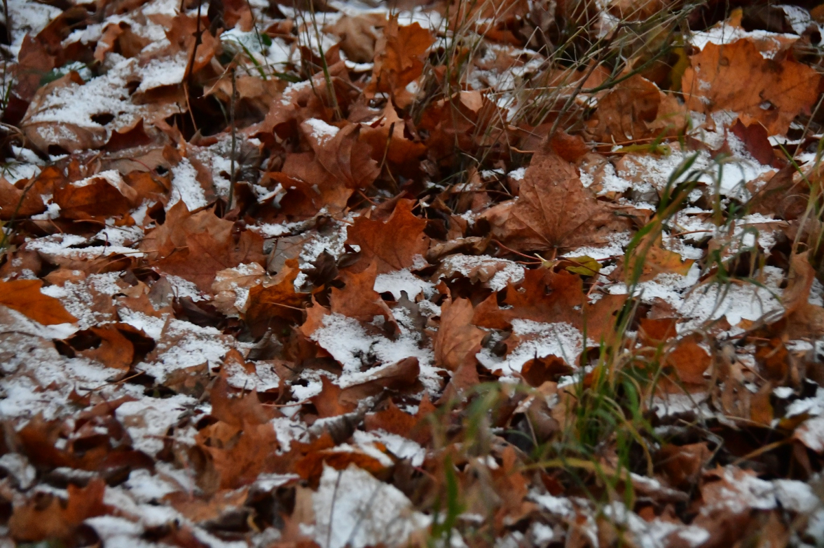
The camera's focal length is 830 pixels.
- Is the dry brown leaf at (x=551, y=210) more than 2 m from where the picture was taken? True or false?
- false
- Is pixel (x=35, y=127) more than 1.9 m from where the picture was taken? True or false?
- false
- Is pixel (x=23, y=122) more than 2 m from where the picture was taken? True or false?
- false
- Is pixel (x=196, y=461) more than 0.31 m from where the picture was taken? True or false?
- true
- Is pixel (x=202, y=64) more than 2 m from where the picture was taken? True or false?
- false
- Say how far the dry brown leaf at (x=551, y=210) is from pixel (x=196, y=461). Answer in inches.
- 15.5 in
